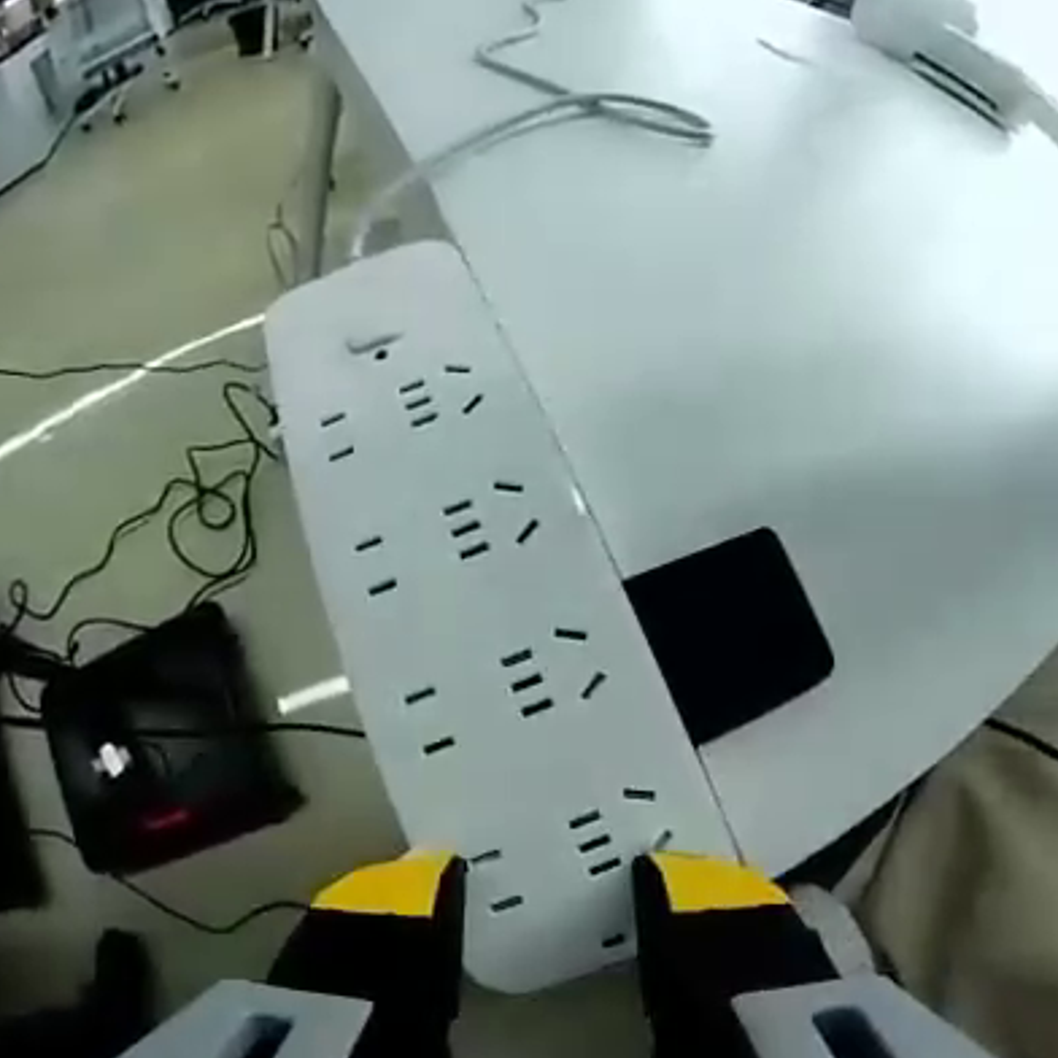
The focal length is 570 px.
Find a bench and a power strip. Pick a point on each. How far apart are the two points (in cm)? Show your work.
Bench: at (910, 349), depth ≈ 20.5 cm
Power strip: at (473, 592), depth ≈ 13.8 cm
Offset in the image plane ≈ 22.1 cm
Depth offset = 20.5 − 13.8 = 6.7 cm
Distance = √(offset in the image plane² + depth offset²) = √(22.1² + 6.7²) = 23.1 cm
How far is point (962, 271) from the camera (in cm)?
24.5
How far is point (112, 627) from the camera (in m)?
0.822
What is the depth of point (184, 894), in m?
0.723
